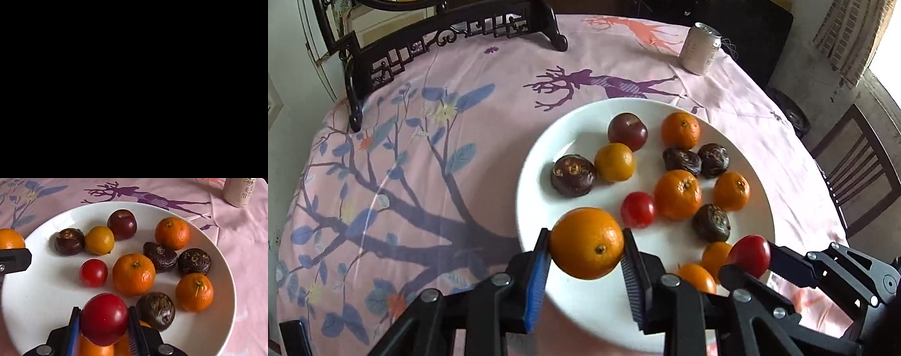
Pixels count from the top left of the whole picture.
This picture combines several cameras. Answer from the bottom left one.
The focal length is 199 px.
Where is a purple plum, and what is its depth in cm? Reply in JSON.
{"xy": [122, 224], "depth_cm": 24.6}
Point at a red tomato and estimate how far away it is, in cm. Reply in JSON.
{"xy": [104, 318], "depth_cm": 10.5}
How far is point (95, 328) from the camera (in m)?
0.105
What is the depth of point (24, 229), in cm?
30.6
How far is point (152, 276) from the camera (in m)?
0.199
